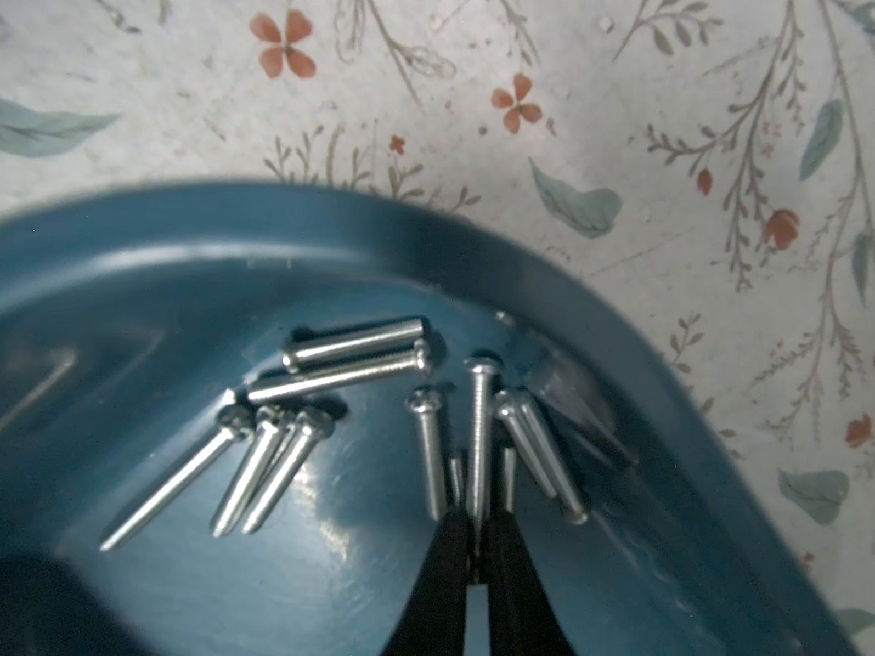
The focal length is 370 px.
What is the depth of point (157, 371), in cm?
8.2
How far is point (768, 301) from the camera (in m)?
0.116
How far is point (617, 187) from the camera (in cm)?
10.2
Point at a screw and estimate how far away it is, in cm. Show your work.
Location: (280, 387)
Endpoints: (248, 386), (430, 357)
Span in the image = sqrt((430 - 248)^2 + (386 - 357)^2) = 184 px
Real span: about 4.2 cm
Distance = focal length * real span / span in the image = 370 * 4.2 / 184 = 8.4 cm
